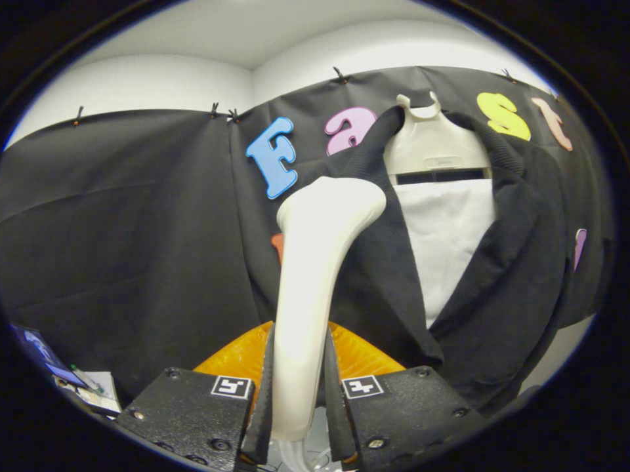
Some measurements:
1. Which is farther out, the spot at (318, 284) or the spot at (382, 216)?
the spot at (382, 216)
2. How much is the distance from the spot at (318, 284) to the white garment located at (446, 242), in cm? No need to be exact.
17 centimeters
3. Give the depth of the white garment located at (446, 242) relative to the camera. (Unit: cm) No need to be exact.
20 centimeters
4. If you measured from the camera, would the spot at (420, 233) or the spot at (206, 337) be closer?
the spot at (420, 233)
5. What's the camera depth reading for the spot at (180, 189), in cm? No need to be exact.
69 centimeters
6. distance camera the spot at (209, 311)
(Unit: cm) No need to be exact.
76 centimeters
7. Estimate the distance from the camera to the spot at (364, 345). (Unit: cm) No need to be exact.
10 centimeters
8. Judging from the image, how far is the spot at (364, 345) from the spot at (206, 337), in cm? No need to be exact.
91 centimeters
